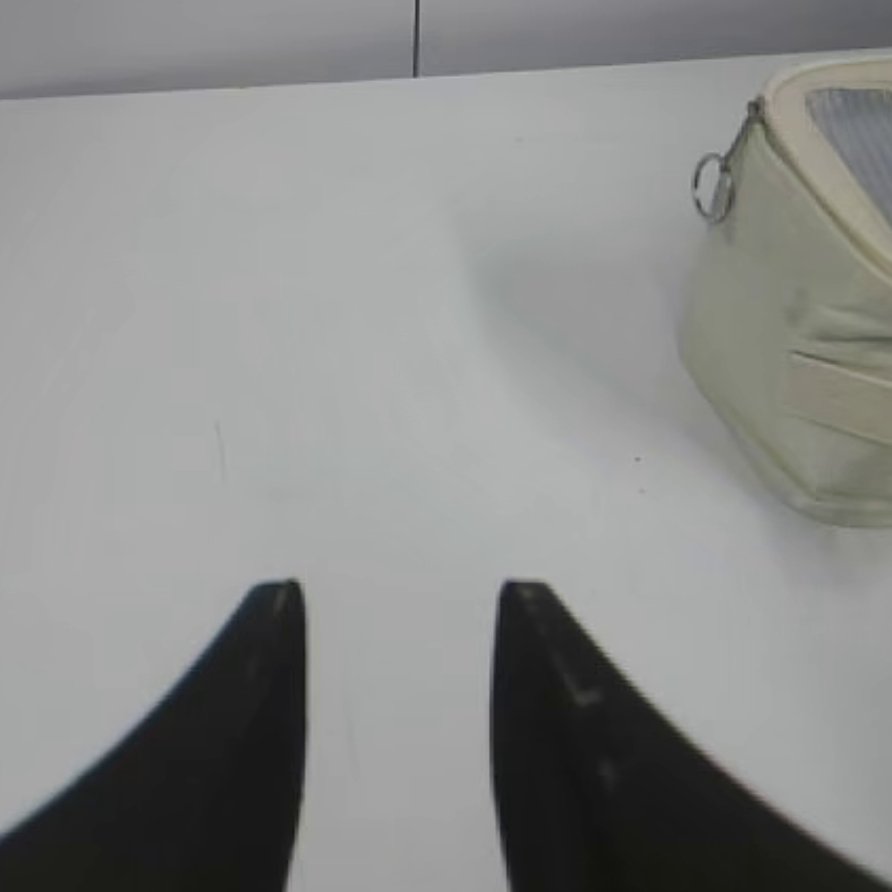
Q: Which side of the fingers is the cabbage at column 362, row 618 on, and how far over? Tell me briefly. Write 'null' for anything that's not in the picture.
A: null
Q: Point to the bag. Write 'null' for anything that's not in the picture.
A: column 852, row 340
